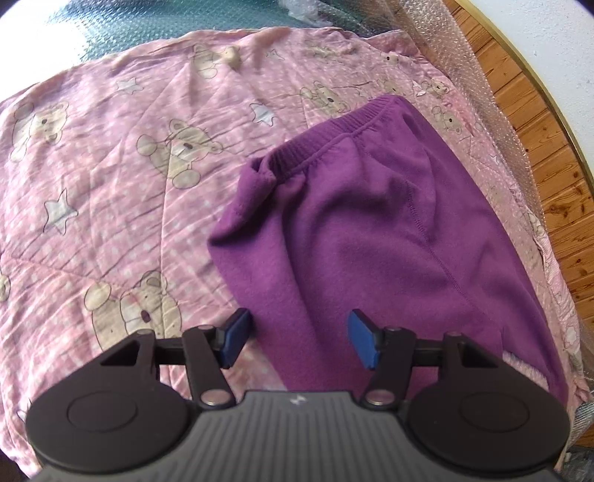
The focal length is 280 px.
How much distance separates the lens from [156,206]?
15.6cm

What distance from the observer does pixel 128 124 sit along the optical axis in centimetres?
16.1

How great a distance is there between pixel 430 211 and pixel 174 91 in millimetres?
263

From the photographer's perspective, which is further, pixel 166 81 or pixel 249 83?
pixel 249 83

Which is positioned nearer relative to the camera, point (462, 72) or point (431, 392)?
point (431, 392)

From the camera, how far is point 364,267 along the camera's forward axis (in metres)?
0.198

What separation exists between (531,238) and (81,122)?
0.790 metres

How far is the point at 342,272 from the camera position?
0.188 m

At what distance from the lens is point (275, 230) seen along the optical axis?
171 millimetres

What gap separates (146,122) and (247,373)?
0.189 metres

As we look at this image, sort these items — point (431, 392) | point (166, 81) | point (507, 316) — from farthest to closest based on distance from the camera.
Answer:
point (507, 316) → point (166, 81) → point (431, 392)

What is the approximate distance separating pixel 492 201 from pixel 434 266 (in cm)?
30.1

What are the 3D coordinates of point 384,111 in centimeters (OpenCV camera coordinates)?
(10.4, -17.0, 29.4)

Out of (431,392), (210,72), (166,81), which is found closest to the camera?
(431,392)

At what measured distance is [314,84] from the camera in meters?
0.276

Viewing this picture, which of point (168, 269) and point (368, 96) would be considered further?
point (368, 96)

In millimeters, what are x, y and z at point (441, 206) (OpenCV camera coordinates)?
(164, -52, 285)

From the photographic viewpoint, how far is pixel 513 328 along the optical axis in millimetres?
289

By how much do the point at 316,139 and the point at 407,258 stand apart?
125 millimetres

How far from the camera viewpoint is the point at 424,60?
1.407ft

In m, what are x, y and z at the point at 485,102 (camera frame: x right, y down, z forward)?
(0.344, -0.276, 0.367)

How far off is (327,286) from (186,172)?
0.405ft

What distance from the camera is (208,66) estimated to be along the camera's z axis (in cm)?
21.2
